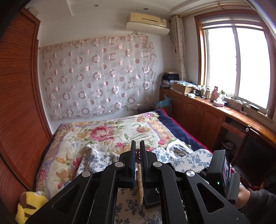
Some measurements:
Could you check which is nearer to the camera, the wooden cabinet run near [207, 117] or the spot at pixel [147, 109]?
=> wooden cabinet run near [207, 117]
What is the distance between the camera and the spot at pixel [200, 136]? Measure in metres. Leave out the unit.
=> 1.420
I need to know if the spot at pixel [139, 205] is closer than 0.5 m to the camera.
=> yep
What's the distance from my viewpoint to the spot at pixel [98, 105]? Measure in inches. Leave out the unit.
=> 76.0
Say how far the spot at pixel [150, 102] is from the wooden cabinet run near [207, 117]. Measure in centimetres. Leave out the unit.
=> 125.9
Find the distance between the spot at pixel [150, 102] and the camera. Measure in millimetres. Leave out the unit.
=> 2258
